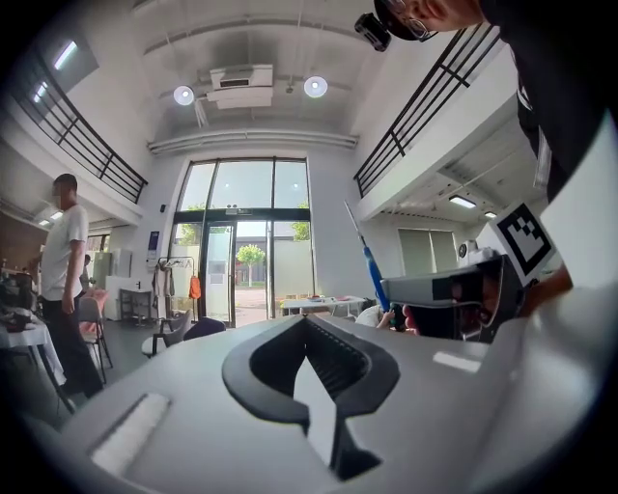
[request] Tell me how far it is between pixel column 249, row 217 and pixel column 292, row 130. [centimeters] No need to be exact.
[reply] Approximately 267 centimeters.
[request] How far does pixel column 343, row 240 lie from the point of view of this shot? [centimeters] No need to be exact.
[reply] Approximately 341 centimeters.
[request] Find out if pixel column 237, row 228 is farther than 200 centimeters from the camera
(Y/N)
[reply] Y.
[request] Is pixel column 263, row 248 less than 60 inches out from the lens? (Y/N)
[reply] N.
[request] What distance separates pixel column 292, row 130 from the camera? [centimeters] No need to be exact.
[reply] Approximately 340 centimeters.
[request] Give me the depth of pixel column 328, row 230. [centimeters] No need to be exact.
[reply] Approximately 342 centimeters.
